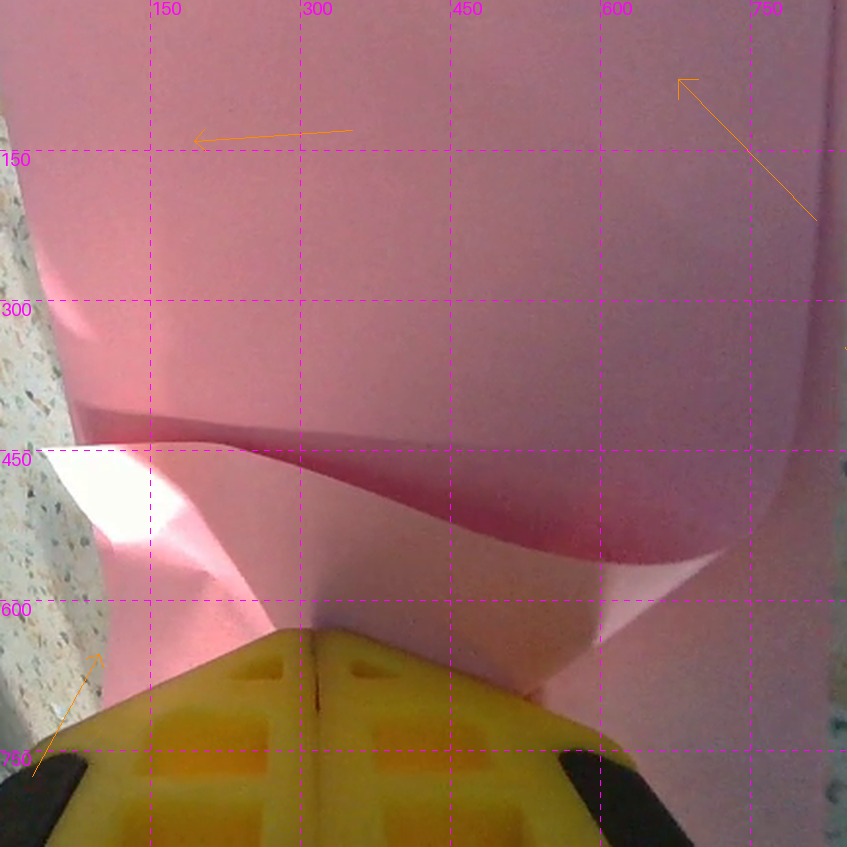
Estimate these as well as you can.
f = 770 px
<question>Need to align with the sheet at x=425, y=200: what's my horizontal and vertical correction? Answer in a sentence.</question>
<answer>Pointing the fingers straight at the sheet at x=425, y=200 calls for a shift of 9 millimeters right and 56 millimeters up.</answer>
